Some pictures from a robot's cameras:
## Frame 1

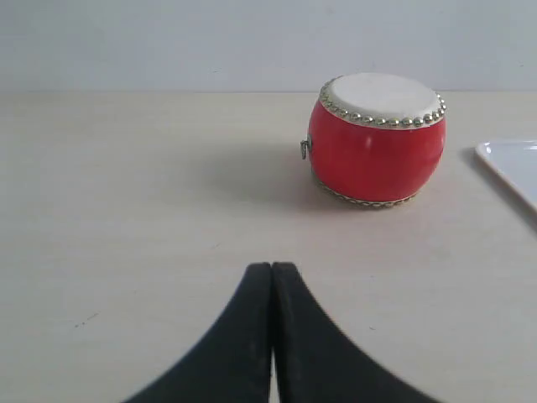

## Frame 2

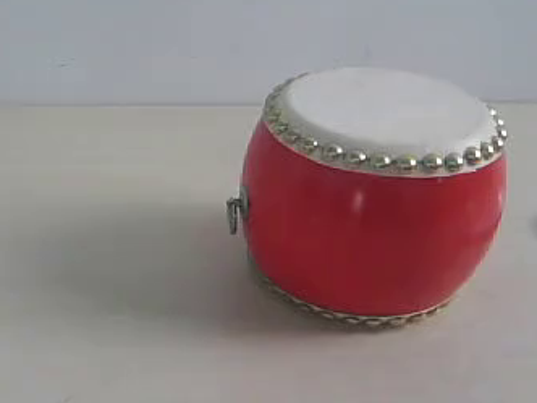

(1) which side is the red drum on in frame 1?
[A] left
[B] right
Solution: [B]
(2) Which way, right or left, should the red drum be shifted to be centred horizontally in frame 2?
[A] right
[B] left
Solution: [B]
